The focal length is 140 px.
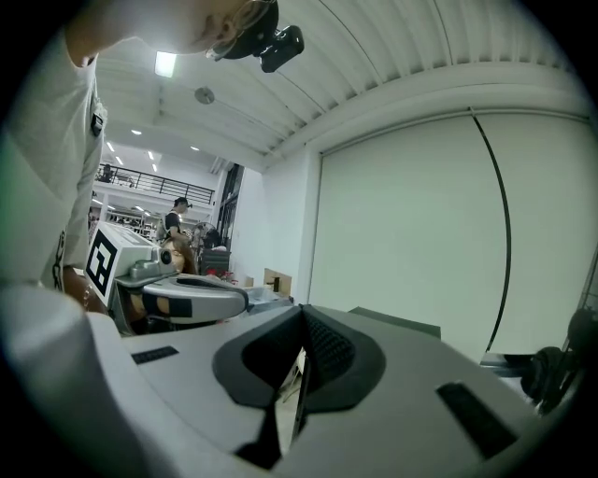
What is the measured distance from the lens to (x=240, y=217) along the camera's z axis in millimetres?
2873

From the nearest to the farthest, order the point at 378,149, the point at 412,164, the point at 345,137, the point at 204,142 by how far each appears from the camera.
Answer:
the point at 412,164 < the point at 378,149 < the point at 345,137 < the point at 204,142

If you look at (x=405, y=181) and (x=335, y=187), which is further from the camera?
(x=335, y=187)

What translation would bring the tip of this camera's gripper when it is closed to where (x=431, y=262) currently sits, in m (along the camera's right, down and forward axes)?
(0.950, 0.135, 0.699)

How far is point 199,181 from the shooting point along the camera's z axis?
572.1cm

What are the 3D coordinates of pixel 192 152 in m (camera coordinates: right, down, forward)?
(-4.700, -3.666, 4.697)

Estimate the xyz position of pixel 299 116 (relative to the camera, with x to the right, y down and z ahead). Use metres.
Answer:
(-0.023, -1.477, 1.416)

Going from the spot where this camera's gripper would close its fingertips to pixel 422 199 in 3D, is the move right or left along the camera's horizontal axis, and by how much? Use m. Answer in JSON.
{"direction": "right", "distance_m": 0.953}

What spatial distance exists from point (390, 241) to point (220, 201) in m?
6.593

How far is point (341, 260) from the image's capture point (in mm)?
1357

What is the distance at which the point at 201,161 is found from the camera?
5433mm

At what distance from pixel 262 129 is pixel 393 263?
88.59 inches

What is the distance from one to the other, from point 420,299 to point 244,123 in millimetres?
2696

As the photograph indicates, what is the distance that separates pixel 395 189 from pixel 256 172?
8.163 feet

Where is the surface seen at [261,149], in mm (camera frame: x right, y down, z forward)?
(-674, -1464, 2104)

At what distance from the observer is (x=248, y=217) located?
2588 millimetres

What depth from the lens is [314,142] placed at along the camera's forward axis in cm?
152.9

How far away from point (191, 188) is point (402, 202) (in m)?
7.820

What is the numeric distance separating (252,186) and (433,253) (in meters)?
2.899

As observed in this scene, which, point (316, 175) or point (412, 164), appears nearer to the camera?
point (412, 164)

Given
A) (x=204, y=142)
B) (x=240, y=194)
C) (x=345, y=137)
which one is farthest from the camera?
(x=240, y=194)

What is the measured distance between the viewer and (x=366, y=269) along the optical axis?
116.4 cm

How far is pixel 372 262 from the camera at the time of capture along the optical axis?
3.732 ft

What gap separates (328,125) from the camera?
133.7cm

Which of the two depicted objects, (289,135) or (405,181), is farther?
(289,135)

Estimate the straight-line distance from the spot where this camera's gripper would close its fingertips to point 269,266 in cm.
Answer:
186.1

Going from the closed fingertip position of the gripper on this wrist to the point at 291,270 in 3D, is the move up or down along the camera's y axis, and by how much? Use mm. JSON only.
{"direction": "down", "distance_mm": 325}
